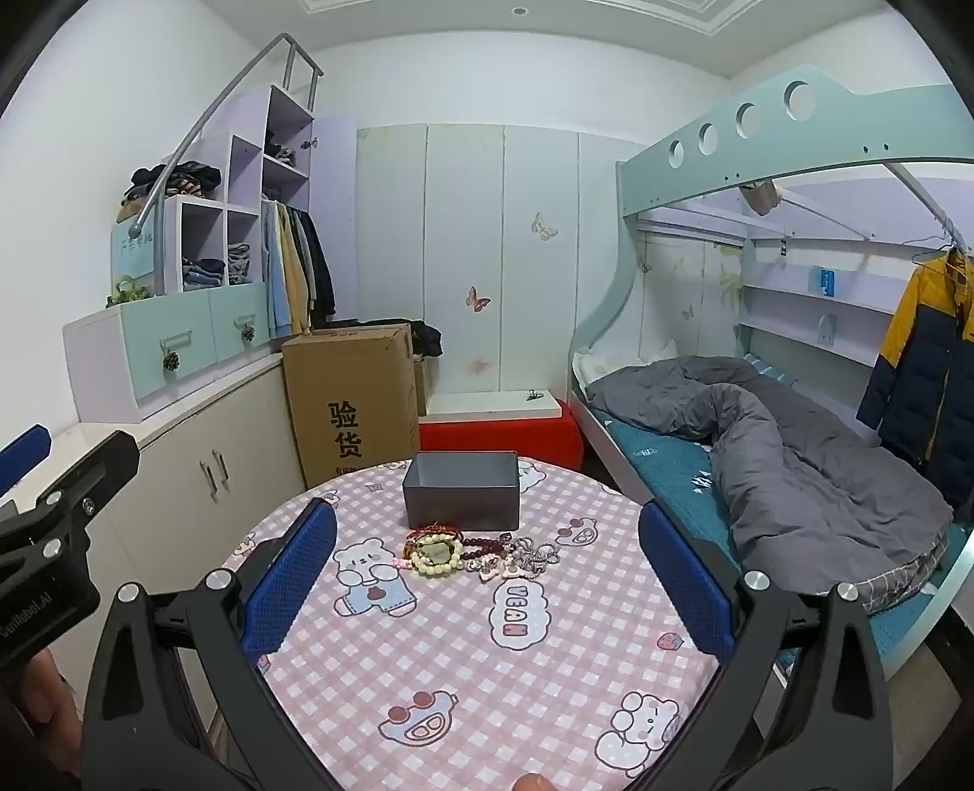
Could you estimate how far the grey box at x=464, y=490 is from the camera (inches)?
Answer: Roughly 17.2 inches
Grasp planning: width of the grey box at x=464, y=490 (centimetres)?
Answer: Roughly 13.9 centimetres
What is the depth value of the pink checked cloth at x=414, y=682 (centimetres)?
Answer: Roughly 24.6 centimetres
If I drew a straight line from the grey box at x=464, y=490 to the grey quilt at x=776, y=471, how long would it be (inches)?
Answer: Roughly 31.5 inches
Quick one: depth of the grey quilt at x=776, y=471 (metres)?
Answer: Roughly 0.713 metres
